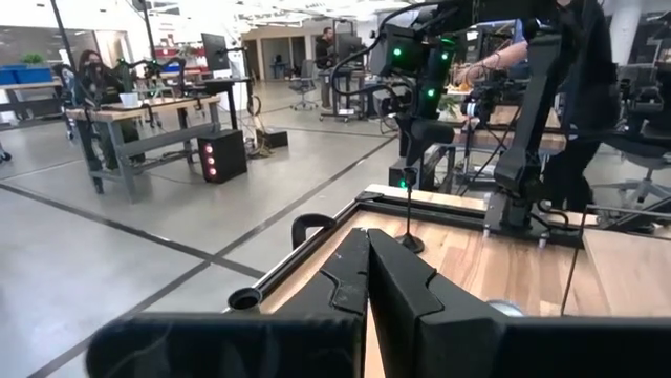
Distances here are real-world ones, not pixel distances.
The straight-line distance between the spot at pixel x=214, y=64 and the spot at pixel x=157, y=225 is 205 centimeters.
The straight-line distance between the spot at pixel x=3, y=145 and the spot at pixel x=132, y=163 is 293 centimeters.
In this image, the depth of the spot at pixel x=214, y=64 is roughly 393 centimeters.
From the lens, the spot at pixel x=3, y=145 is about 477 centimeters away.
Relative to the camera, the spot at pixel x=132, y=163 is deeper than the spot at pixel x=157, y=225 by 61 centimeters.
